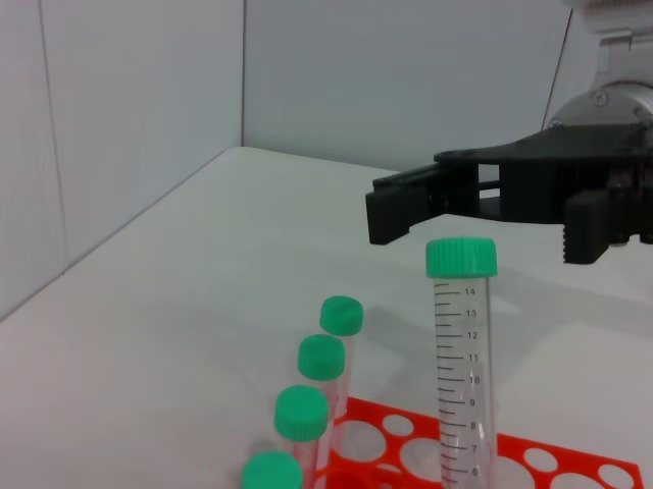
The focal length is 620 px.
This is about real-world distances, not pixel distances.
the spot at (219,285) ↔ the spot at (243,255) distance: 57 millimeters
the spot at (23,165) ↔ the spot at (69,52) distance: 94 millimeters
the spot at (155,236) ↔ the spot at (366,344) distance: 239 millimeters
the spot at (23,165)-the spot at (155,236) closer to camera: the spot at (23,165)
